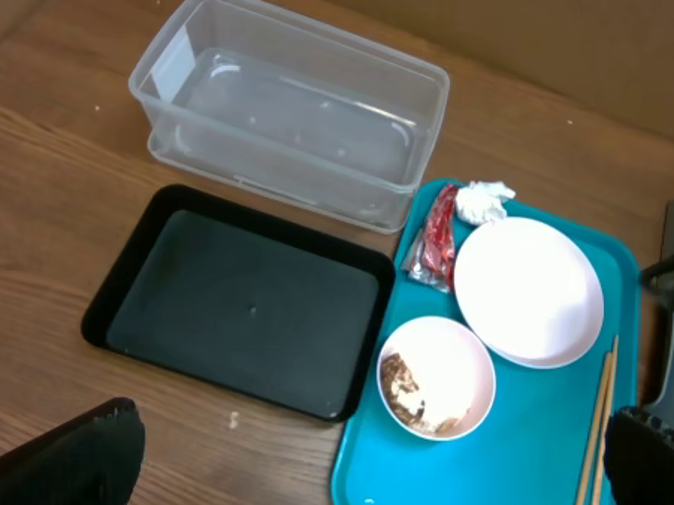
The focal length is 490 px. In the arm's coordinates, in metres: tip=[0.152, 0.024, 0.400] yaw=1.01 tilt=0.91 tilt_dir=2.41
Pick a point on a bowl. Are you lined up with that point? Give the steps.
Bowl: at (432, 354)
Going straight down, the gripper lands at: (283, 465)
Offset right in the picture ≈ 0.145 m
Offset up in the picture ≈ 0.109 m
Picture right, in the arm's axes = (cos(yaw), sin(yaw)) = (cos(1.01), sin(1.01)) = (0.532, 0.847)
Picture up, in the arm's axes = (-sin(yaw), cos(yaw)) = (-0.847, 0.532)
Move = offset right × picture right + offset up × picture up = 0.145 × (0.532, 0.847) + 0.109 × (-0.847, 0.532) = (-0.015, 0.181) m
New position = tip + move = (0.152, 0.024) + (-0.015, 0.181) = (0.137, 0.205) m
Length of the move = √((-0.015)² + 0.181²) = 0.182 m
Lined up (within 0.02 m)? 0.182 ≥ 0.02, so no
